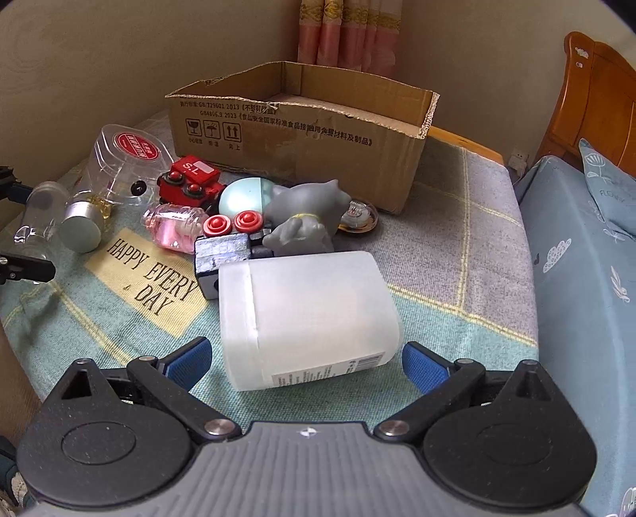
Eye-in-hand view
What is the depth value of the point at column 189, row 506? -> The point at column 189, row 506 sits about 3.4 centimetres away.
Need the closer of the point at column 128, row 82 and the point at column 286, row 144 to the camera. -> The point at column 286, row 144, I think.
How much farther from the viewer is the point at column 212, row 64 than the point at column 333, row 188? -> Around 27.2 centimetres deeper.
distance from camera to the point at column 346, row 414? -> Roughly 13.9 centimetres from the viewpoint.
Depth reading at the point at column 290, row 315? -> The depth is 13.3 centimetres.
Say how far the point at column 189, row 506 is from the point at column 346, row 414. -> They're about 11.8 centimetres apart.
